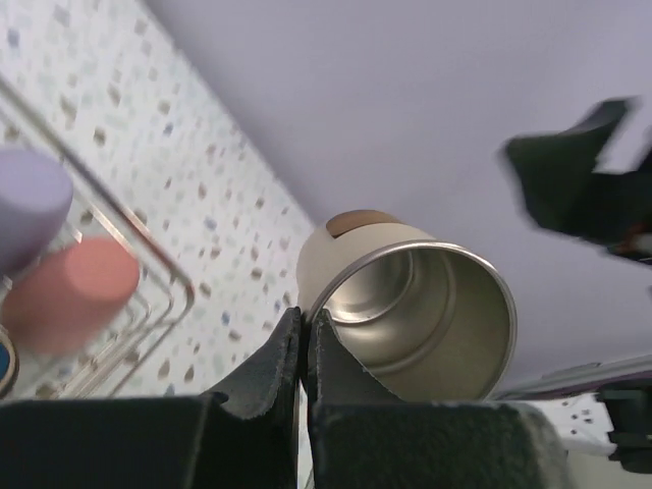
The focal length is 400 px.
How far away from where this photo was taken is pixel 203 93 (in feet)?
2.208

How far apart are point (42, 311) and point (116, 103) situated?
13.62 inches

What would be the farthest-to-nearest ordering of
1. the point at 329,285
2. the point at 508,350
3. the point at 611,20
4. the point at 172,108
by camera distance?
the point at 172,108, the point at 611,20, the point at 508,350, the point at 329,285

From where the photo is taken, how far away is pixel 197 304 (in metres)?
0.496

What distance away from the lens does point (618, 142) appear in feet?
1.827

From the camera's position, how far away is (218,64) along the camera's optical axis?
70.3cm

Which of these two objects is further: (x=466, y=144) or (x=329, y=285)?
(x=466, y=144)

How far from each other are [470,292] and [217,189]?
1.686 feet

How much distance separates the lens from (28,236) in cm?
28.8

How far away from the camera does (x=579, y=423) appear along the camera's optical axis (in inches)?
18.92

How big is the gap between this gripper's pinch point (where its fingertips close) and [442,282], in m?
0.063

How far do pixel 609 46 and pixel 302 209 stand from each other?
1.711 ft

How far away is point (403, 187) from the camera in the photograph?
708 millimetres

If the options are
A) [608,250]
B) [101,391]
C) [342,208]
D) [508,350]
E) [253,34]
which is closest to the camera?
[508,350]

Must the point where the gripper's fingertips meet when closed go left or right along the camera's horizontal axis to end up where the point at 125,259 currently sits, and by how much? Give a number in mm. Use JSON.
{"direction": "left", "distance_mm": 151}

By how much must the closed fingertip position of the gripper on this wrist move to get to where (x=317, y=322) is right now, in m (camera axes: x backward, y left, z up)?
(0.024, -0.003, 0.001)

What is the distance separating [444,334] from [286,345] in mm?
91

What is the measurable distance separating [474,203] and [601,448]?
1.272 ft

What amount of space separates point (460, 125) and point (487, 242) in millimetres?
215

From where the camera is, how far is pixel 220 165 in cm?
63.3

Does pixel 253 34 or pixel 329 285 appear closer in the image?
pixel 329 285

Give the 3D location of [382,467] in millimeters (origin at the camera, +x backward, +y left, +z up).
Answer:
(-30, -4, -17)

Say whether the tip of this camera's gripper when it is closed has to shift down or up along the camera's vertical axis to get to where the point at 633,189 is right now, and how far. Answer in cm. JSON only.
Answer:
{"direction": "up", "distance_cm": 5.8}

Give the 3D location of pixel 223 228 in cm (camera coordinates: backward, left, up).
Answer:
(-58.3, 16.0, 2.8)

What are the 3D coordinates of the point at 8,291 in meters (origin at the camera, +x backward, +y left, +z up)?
(-0.316, 0.261, -0.036)

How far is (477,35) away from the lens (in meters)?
0.558
